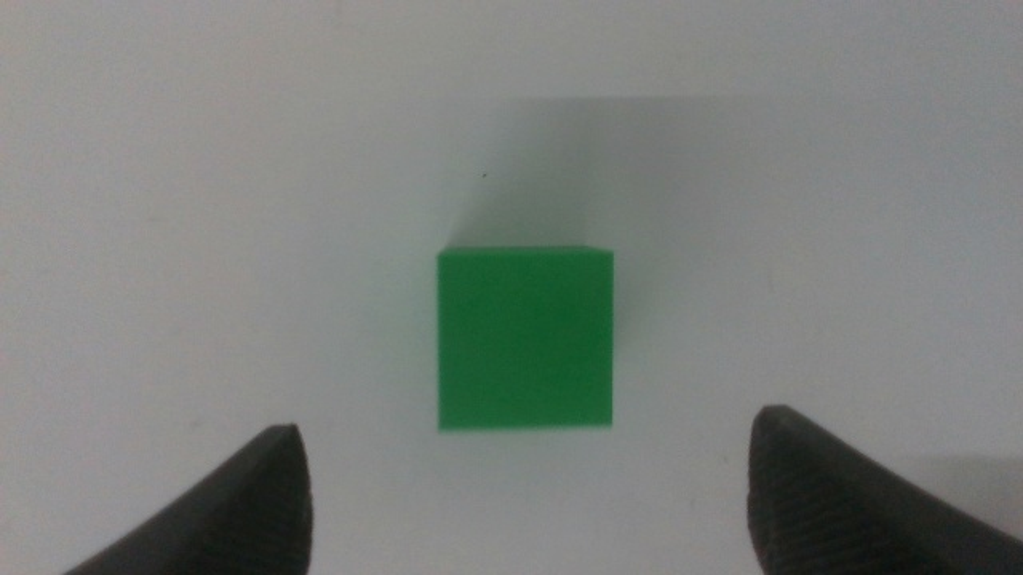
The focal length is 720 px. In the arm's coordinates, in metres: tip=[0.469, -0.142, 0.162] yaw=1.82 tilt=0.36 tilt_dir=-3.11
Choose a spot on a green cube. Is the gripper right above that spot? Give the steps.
Green cube: at (525, 339)
Going straight down, the gripper lands at: (511, 391)
Offset right in the picture ≈ 0.004 m
Offset up in the picture ≈ 0.013 m
Picture right, in the arm's axes = (cos(yaw), sin(yaw)) = (cos(1.82), sin(1.82)) = (-0.247, 0.969)
Picture up, in the arm's axes = (-sin(yaw), cos(yaw)) = (-0.969, -0.247)
Move = offset right × picture right + offset up × picture up = 0.004 × (-0.247, 0.969) + 0.013 × (-0.969, -0.247) = (-0.014, 0.001) m
New position = tip + move = (0.469, -0.142) + (-0.014, 0.001) = (0.455, -0.141) m
Length of the move = √((-0.014)² + 0.001²) = 0.014 m
Lined up (within 0.02 m)? 0.014 < 0.02, so yes
